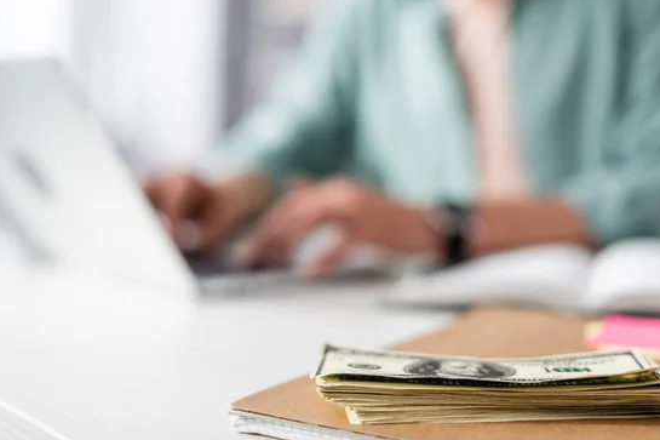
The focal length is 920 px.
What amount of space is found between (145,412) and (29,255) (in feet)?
2.50

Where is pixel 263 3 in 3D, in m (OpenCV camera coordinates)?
(-0.26, -0.86, 3.61)

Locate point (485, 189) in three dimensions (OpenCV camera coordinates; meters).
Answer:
(0.28, -0.05, 1.64)

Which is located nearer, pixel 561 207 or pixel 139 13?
pixel 561 207

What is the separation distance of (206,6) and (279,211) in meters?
2.65

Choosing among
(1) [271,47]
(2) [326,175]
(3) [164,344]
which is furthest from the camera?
(1) [271,47]

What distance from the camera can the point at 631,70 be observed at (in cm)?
143

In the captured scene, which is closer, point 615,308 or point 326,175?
point 615,308

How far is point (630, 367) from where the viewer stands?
19.7 inches

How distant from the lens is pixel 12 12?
3.34 m

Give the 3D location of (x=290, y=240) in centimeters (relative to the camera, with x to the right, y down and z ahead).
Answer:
(-5, 3, 112)

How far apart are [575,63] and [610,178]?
0.33 metres

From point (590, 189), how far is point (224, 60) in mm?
2638

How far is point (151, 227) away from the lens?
903 mm

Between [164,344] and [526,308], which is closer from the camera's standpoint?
[164,344]

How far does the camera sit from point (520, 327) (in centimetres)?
78

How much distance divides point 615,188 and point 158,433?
0.82 m

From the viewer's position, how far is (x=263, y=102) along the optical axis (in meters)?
3.64

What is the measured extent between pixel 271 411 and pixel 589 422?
0.17 metres

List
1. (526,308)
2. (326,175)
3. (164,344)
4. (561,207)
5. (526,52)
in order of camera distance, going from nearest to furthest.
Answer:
(164,344)
(526,308)
(561,207)
(526,52)
(326,175)

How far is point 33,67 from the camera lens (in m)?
0.89

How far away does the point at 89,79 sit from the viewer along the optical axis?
3.69 m

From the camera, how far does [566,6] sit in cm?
148
